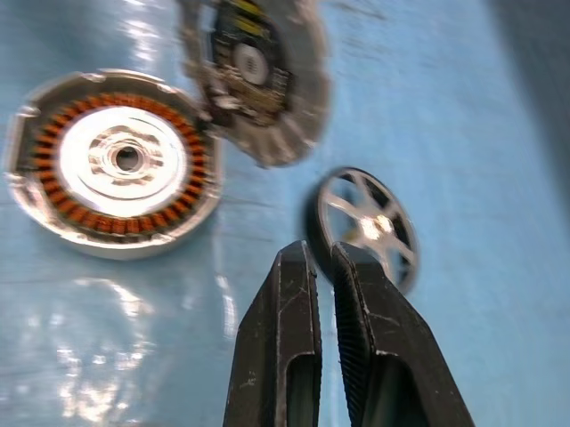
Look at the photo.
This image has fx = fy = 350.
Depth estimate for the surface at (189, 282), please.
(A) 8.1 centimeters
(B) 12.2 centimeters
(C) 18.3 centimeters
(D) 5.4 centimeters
C
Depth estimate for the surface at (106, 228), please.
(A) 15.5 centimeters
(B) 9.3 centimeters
A
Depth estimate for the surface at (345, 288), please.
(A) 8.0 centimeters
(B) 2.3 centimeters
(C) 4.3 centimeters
A
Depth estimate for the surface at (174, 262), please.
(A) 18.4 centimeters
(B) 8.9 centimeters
A
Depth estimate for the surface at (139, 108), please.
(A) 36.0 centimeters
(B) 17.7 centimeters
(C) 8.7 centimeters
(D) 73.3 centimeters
B
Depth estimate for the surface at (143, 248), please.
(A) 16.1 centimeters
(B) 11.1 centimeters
A
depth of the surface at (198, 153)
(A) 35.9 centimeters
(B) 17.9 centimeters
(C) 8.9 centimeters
B
